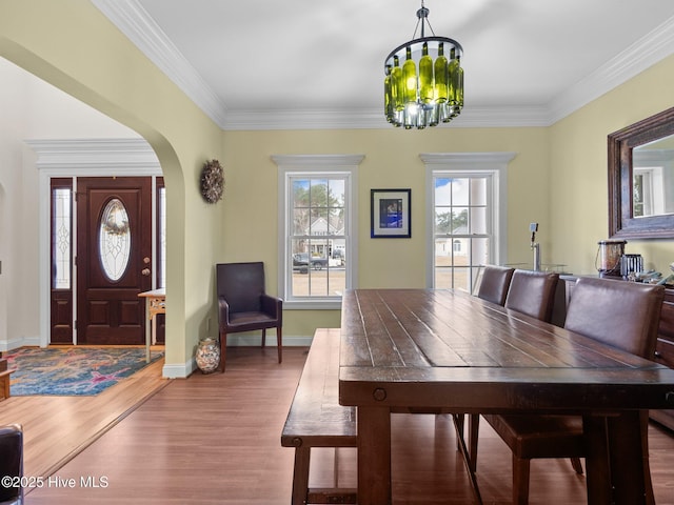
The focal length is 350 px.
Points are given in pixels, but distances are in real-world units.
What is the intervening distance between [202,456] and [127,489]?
0.39 metres

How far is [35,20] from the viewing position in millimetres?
1681

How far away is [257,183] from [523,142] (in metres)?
3.22

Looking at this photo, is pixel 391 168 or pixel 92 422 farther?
pixel 391 168

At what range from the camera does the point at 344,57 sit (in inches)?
117

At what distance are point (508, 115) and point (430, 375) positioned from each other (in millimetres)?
4051

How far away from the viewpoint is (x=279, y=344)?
363 centimetres

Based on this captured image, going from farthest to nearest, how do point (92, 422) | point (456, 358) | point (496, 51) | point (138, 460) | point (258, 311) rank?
point (258, 311) > point (496, 51) > point (92, 422) > point (138, 460) > point (456, 358)

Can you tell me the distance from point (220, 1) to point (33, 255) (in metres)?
4.00

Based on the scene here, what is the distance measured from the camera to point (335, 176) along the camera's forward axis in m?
4.26

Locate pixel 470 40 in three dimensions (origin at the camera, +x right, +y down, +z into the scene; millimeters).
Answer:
(1049, -1671, 2734)

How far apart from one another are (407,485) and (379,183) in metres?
3.13

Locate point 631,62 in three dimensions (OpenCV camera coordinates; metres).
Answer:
(2.47, -1.60, 2.91)

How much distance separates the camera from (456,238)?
4285mm

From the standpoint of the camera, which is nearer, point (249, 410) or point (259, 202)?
point (249, 410)

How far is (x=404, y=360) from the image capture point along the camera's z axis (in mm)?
1117

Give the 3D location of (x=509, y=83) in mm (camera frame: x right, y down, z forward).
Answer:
(1724, -1692, 3477)

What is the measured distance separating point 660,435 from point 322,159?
376 cm

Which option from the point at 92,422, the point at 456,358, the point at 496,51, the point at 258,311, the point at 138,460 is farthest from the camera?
the point at 258,311

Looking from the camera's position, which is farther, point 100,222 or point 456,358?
point 100,222

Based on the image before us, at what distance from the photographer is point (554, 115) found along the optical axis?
3.97 metres

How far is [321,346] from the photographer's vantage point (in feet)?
8.31

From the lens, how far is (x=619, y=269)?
275 centimetres
